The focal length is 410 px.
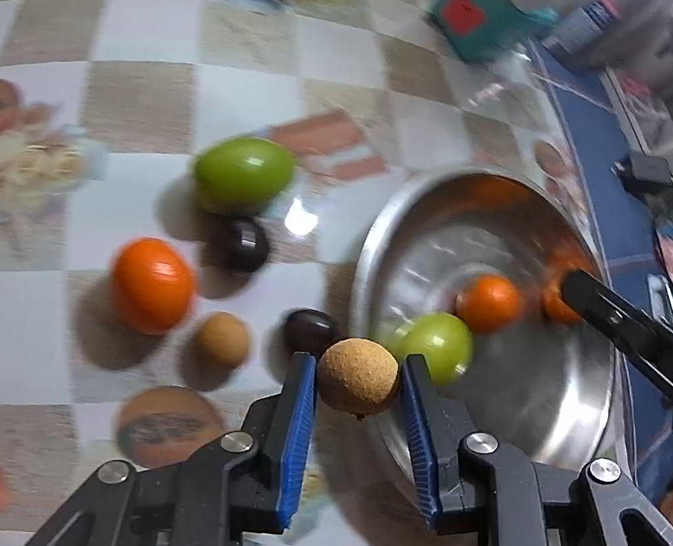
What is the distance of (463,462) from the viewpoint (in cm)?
7.7

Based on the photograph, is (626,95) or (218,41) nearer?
(218,41)

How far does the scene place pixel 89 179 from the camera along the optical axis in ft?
0.581

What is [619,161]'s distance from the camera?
0.431 m

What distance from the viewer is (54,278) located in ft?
0.529

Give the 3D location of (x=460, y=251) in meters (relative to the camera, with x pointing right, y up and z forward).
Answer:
(0.083, 0.014, 0.266)

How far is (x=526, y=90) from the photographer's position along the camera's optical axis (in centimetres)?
36.1

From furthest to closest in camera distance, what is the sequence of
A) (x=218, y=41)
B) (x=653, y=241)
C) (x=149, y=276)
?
(x=653, y=241) > (x=218, y=41) > (x=149, y=276)

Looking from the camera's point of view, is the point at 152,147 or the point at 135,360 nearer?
the point at 135,360

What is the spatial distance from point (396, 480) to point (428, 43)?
33.0cm

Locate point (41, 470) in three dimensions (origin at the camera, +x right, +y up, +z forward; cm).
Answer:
(-13.5, -9.2, 13.6)

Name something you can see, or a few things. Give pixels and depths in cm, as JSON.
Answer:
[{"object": "small tan round fruit", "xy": [357, 377], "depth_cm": 11.3}, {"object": "orange", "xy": [487, 301], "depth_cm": 22.3}, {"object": "green fruit", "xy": [244, 172], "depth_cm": 18.0}, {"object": "steel bowl", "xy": [567, 421], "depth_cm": 26.6}]

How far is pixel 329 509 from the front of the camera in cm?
18.9

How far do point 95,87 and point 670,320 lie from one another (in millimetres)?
600

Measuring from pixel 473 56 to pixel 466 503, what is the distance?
0.364 meters

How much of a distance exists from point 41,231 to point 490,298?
0.792 feet

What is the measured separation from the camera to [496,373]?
10.08 inches

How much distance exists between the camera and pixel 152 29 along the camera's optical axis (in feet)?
0.674
